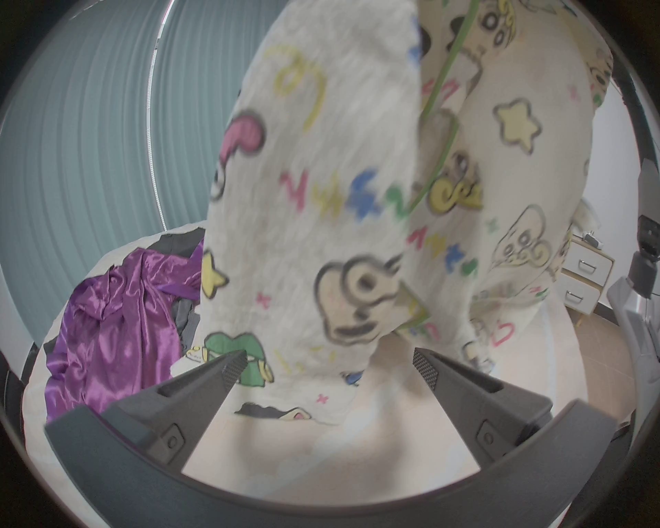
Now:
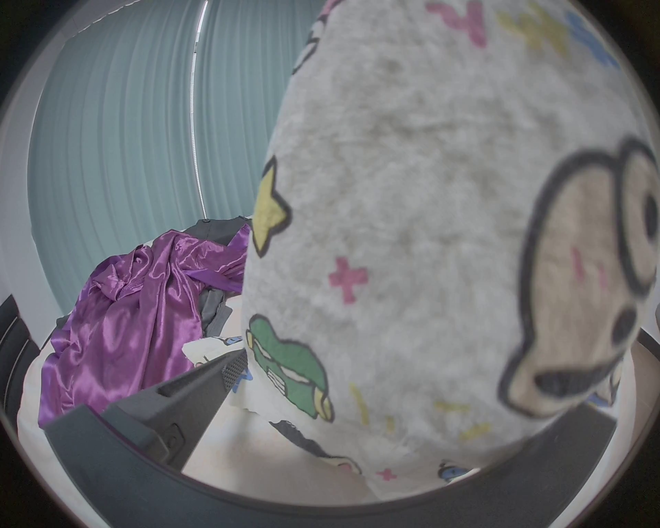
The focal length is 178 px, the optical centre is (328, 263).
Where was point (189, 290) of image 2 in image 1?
[163, 303]
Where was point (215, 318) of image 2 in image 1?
[187, 324]
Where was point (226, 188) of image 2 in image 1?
[182, 190]
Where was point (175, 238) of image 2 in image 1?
[143, 256]
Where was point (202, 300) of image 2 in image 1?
[174, 310]
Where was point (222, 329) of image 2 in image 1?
[195, 335]
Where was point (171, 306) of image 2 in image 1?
[150, 318]
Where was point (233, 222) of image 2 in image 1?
[193, 235]
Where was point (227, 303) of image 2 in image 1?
[195, 310]
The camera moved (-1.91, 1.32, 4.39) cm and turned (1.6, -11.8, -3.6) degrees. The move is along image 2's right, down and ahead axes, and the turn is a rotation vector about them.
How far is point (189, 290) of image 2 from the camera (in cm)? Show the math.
Match in image 1: (163, 303)
Lens distortion: too large to triangulate
Estimated depth: about 15.7 cm
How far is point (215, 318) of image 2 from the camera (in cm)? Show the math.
Match in image 1: (187, 324)
Lens distortion: too large to triangulate
Estimated depth: about 17.2 cm
